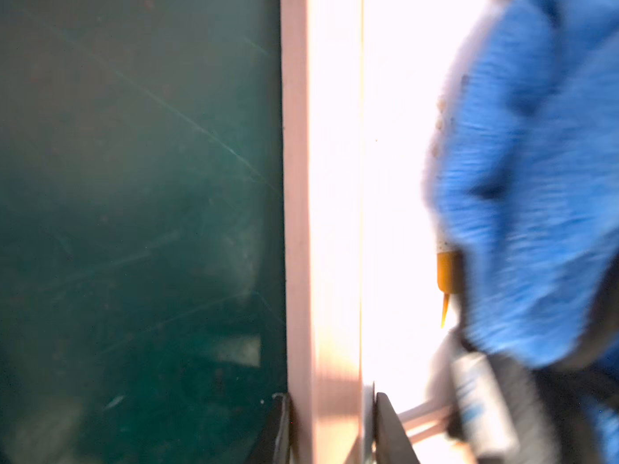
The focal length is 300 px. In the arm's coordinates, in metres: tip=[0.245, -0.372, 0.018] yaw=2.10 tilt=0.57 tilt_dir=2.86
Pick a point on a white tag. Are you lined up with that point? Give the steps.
White tag: at (487, 421)
Spot straight below the gripper: (332, 385)
Error right in the image ≈ 0.048 m
Error up in the image ≈ -0.013 m
Image right, in the arm's axes = (cos(yaw), sin(yaw)) = (cos(2.10), sin(2.10)) = (-0.505, 0.863)
Image up, in the arm's axes = (-sin(yaw), cos(yaw)) = (-0.863, -0.505)
Move = error right × image right + error up × image up = 0.048 × (-0.505, 0.863) + (-0.013) × (-0.863, -0.505) = (-0.013, 0.048) m
Target = tip + move = (0.245, -0.372) + (-0.013, 0.048) = (0.232, -0.324) m
Distance to move = √((-0.013)² + 0.048²) = 0.050 m
Lined up (within 0.02 m)? 0.050 ≥ 0.02, so no
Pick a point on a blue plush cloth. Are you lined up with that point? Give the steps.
Blue plush cloth: at (563, 155)
Spot straight below the gripper: (332, 385)
Error right in the image ≈ 0.053 m
Error up in the image ≈ 0.066 m
Image right, in the arm's axes = (cos(yaw), sin(yaw)) = (cos(2.10), sin(2.10)) = (-0.505, 0.863)
Image up, in the arm's axes = (-sin(yaw), cos(yaw)) = (-0.863, -0.505)
Move = error right × image right + error up × image up = 0.053 × (-0.505, 0.863) + 0.066 × (-0.863, -0.505) = (-0.084, 0.012) m
Target = tip + move = (0.245, -0.372) + (-0.084, 0.012) = (0.161, -0.360) m
Distance to move = √((-0.084)² + 0.012²) = 0.085 m
Lined up (within 0.02 m)? 0.085 ≥ 0.02, so no
